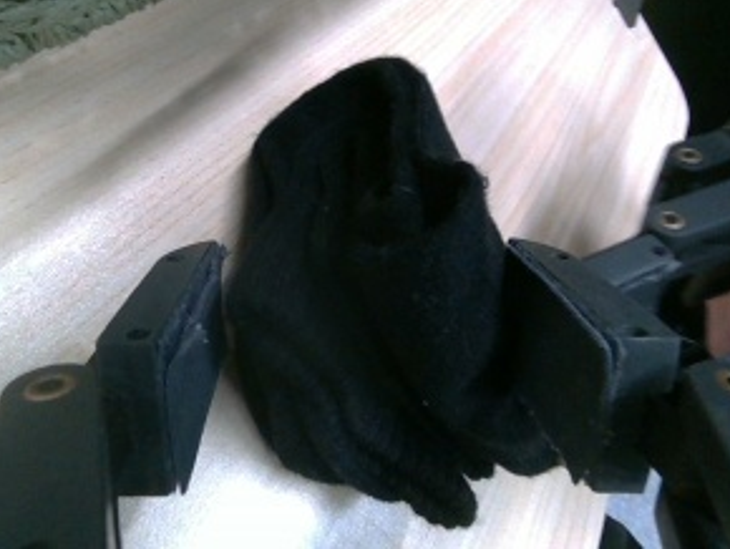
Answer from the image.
<question>Could you tell me how long the black cloth is in the real world? (in centimetres) Roughly is fine.</question>
<answer>8</answer>
<question>width of the black cloth? (in centimetres) Roughly is fine.</question>
<answer>5</answer>
<question>distance camera the black cloth
(in centimetres) Roughly is fine.</question>
<answer>9</answer>
